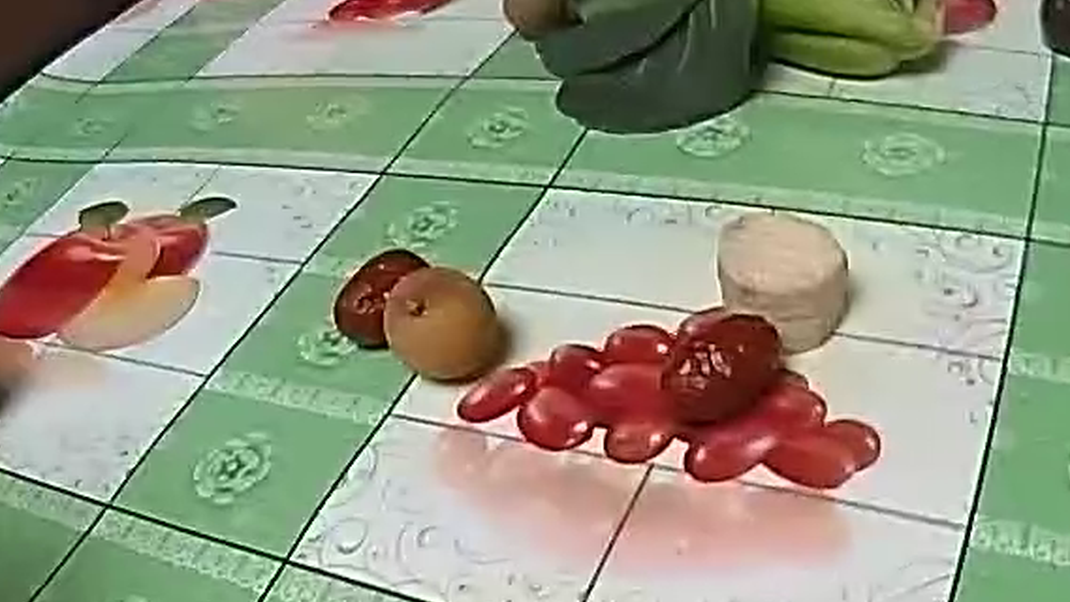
Input: To push the beige chunk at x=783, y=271 off the nearer of the photo's left and right edges, which side of it do I poke, right or left?
A: right
B: left
Output: B
Input: Someone sees this photo reflected in a mirror. Which half, right or left, should they look at to find the beige chunk?
A: left
B: right
Output: A
